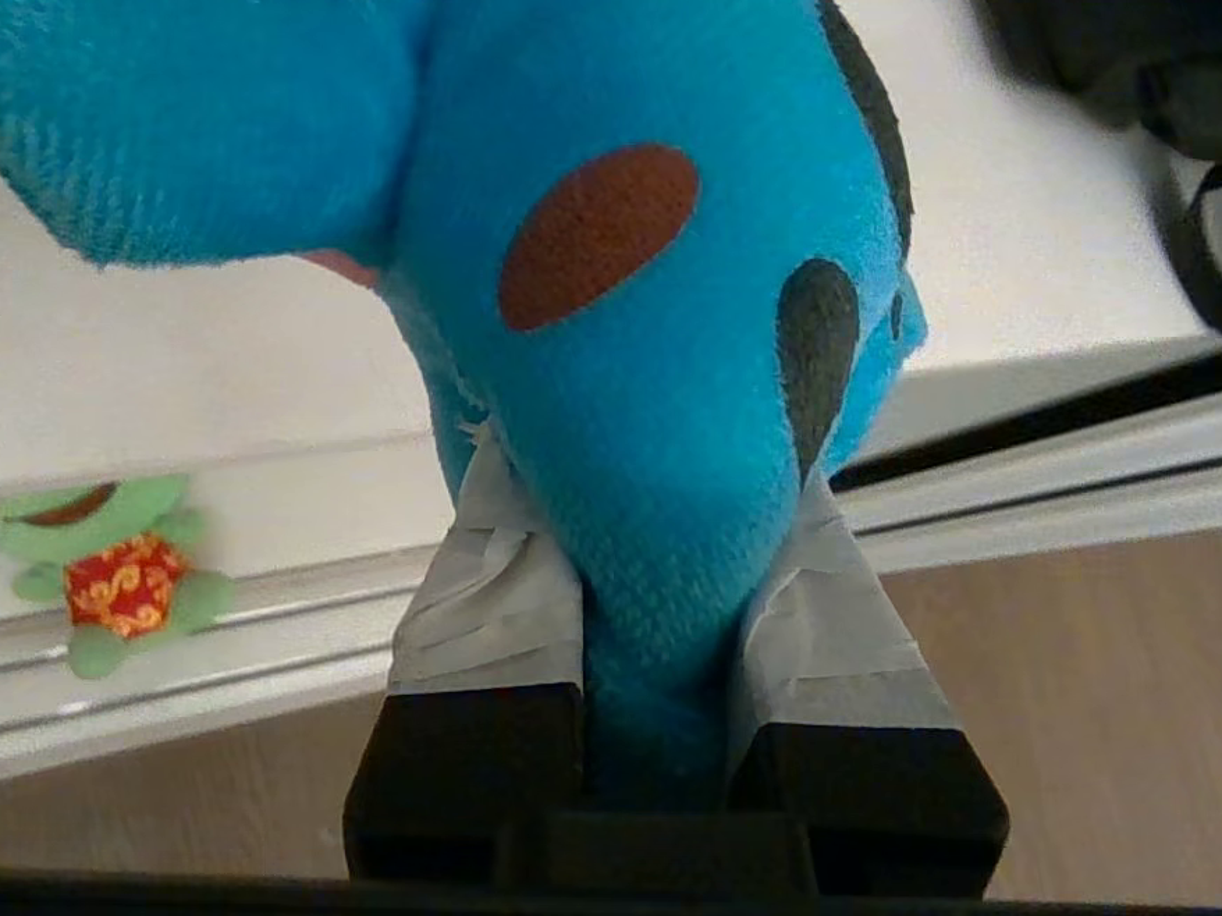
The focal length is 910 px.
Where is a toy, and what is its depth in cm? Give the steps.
Location: (105, 538)
Endpoints: (25, 598), (196, 512)
Span in the image = √((196 - 25)² + (598 - 512)²) = 191 px
Actual span ≈ 12.7 cm
Depth = focal length · actual span / span in the image = 910 · 12.7 / 191 = 60.5 cm
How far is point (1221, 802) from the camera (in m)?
1.031
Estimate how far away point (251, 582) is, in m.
0.689
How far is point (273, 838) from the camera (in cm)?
71.0
